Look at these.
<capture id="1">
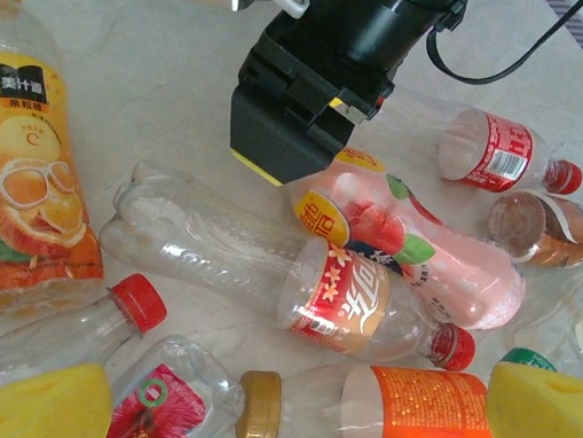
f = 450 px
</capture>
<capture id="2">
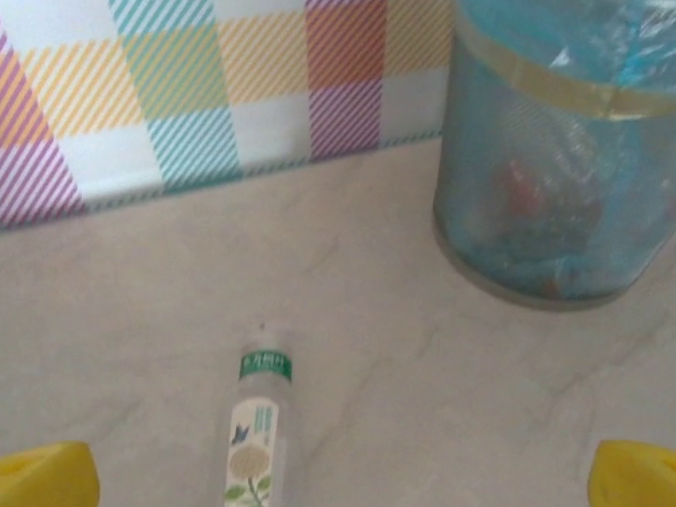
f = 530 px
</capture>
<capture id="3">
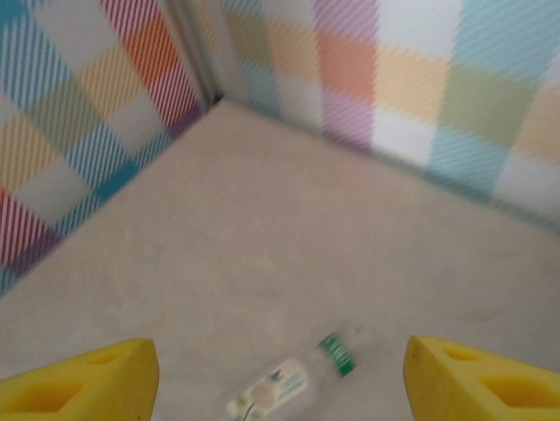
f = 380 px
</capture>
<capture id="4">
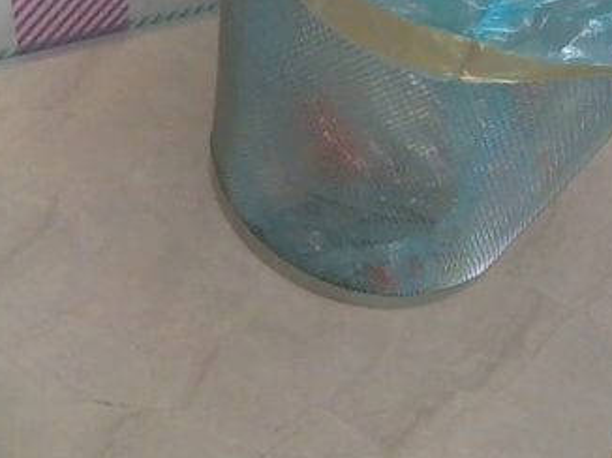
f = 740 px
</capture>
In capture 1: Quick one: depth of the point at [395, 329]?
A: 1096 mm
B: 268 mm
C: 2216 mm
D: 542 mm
B: 268 mm
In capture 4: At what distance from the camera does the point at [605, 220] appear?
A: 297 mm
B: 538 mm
B: 538 mm
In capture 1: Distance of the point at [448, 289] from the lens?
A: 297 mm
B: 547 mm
A: 297 mm
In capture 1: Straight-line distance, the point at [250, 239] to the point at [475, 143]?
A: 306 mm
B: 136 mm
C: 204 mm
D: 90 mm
C: 204 mm
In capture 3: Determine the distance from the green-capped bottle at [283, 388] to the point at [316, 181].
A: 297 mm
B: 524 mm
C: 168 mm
A: 297 mm
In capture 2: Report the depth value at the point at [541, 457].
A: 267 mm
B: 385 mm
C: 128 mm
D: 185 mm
B: 385 mm
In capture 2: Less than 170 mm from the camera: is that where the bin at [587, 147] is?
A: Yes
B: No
B: No
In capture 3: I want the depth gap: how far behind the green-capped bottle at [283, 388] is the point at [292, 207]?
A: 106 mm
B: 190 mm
B: 190 mm
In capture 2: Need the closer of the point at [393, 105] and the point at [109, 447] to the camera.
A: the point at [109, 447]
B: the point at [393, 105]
A: the point at [109, 447]
